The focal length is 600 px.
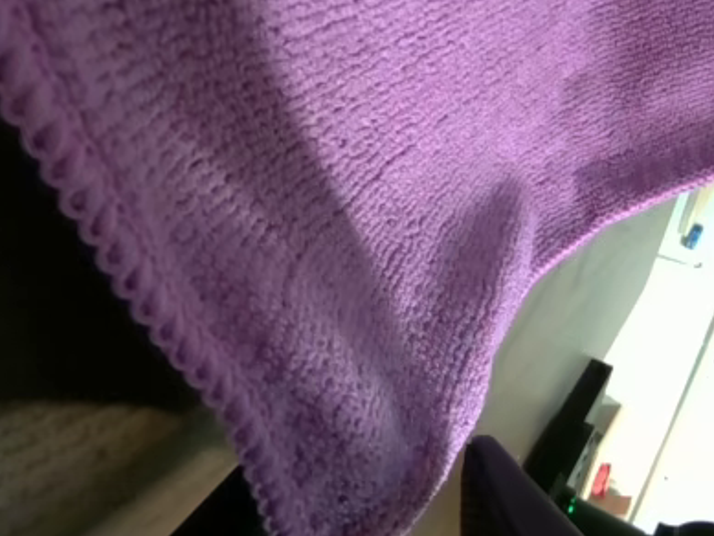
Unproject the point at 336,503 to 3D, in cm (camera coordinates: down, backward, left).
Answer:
(2.9, -7.4, 0.2)

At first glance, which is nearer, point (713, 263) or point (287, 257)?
point (287, 257)

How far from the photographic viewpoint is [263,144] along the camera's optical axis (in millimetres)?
73

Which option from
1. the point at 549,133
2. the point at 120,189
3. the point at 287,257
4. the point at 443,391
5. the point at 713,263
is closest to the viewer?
the point at 120,189

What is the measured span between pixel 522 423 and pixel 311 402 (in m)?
0.314

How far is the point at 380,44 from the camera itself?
9.0 cm

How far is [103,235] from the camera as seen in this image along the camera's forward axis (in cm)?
5.4

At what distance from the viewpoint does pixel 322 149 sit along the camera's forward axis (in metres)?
0.084

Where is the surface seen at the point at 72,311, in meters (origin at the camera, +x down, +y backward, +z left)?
(0.005, -0.066, 0.031)

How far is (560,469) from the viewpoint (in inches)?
17.56

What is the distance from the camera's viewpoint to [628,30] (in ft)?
0.515

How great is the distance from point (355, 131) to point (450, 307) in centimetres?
3.7

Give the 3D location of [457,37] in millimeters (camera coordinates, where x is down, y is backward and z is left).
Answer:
(-42, -108, -19)

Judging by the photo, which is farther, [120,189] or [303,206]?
[303,206]

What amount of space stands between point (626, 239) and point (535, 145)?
1.230 feet

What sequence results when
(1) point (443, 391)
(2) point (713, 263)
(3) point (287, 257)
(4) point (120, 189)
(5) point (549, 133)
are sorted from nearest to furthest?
1. (4) point (120, 189)
2. (3) point (287, 257)
3. (1) point (443, 391)
4. (5) point (549, 133)
5. (2) point (713, 263)

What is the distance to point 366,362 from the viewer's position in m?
0.085

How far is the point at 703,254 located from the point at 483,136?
422.7 centimetres

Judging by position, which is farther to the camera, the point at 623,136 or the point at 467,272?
the point at 623,136

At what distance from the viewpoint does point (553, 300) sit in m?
0.303

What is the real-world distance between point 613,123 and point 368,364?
124mm

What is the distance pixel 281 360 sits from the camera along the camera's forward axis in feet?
0.237

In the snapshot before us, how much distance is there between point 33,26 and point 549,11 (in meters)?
0.119
